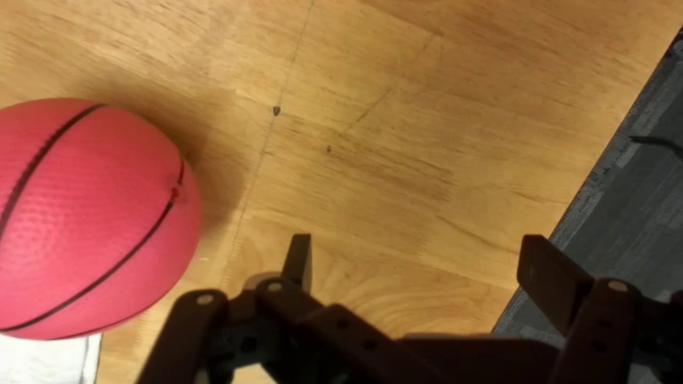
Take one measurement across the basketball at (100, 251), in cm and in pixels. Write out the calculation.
Real size ≈ 10.2 cm
Edge pixels: (100, 104), (100, 331)
Size in pixels = 331 - 104 = 227 px
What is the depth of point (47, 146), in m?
0.15
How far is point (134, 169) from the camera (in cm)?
17.1
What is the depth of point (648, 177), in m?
1.35
